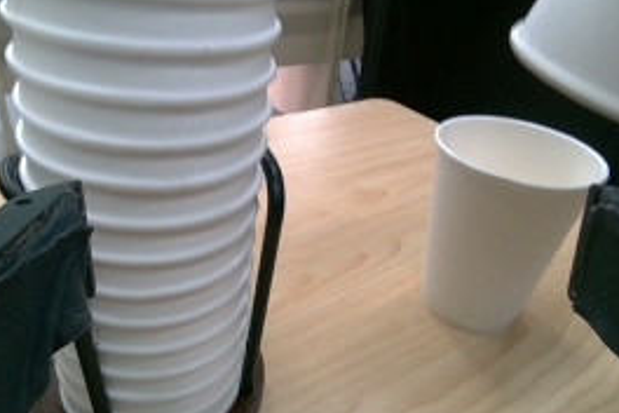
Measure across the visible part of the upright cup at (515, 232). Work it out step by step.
Real size ~ 12.4 cm
Opposite edges: (508, 327), (524, 121)
Size in pixels = sqrt((524 - 508)**2 + (327 - 121)**2) = 207 px
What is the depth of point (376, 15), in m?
1.51
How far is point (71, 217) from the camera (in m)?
0.09
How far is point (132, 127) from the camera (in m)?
0.14
